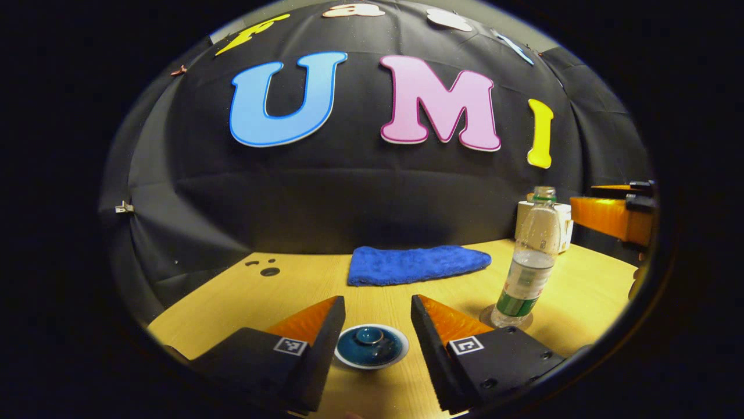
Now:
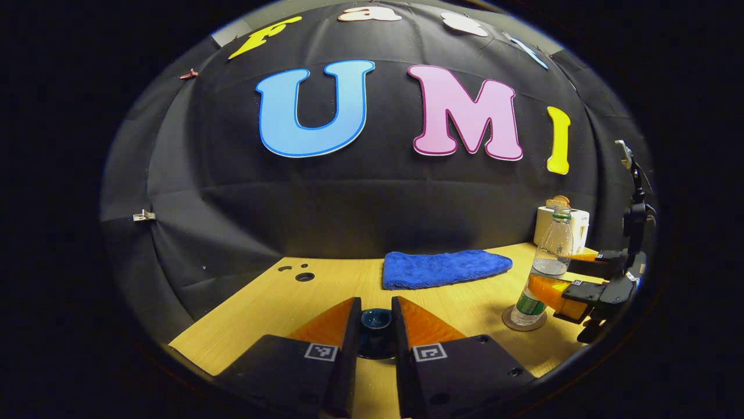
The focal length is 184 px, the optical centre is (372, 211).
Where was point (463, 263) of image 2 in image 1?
[437, 259]
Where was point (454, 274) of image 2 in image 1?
[426, 271]
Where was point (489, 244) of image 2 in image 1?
[465, 240]
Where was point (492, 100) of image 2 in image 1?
[468, 90]
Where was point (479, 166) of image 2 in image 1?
[453, 155]
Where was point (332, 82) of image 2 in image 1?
[303, 73]
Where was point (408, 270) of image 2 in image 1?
[377, 265]
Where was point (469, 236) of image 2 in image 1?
[444, 231]
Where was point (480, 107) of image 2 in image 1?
[455, 96]
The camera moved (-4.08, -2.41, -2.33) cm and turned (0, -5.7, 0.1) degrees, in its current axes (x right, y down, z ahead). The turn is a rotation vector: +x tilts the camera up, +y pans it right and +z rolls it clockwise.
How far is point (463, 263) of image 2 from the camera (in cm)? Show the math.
In image 1: (437, 259)
Lens distortion: too large to triangulate
Estimated depth ≈ 43.7 cm
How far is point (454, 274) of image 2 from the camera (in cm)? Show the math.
In image 1: (426, 271)
Lens distortion: too large to triangulate
Estimated depth ≈ 39.6 cm
